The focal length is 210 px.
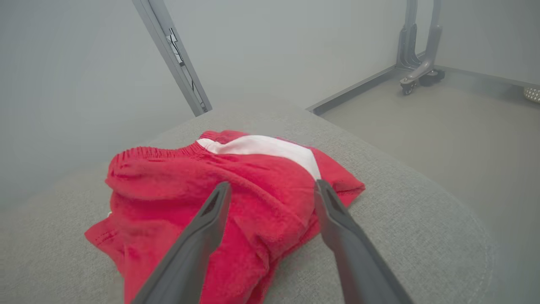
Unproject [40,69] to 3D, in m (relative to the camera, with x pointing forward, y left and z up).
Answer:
(0.476, 0.560, 0.243)

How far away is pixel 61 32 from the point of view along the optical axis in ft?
1.510

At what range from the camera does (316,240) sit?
0.587 ft

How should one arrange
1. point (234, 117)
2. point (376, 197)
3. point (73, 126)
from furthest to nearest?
point (73, 126)
point (234, 117)
point (376, 197)

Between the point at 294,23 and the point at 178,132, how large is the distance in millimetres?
570

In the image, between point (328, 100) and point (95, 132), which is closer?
point (95, 132)

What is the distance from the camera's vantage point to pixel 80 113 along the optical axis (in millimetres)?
564

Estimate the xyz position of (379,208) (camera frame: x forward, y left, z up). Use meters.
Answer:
(0.189, -0.100, -0.036)

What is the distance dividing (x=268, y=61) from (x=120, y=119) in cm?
50.5

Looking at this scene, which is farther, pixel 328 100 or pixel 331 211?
pixel 328 100

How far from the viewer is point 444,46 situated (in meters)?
0.734

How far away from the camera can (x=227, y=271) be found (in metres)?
0.129

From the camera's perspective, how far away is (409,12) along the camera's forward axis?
86.9cm

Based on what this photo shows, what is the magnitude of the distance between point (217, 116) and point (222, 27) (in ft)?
1.238

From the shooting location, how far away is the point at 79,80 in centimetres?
52.4

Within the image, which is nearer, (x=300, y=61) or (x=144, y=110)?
(x=144, y=110)

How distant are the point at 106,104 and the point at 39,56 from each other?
16.8cm

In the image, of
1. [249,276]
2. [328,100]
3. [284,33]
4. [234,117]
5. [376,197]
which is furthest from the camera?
[328,100]

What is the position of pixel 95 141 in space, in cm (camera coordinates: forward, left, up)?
(61.7, 52.8, 8.4)

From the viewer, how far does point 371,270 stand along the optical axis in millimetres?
61

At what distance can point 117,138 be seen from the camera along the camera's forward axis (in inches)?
25.20

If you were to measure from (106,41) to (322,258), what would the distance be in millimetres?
692

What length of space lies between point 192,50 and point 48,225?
55.3 cm
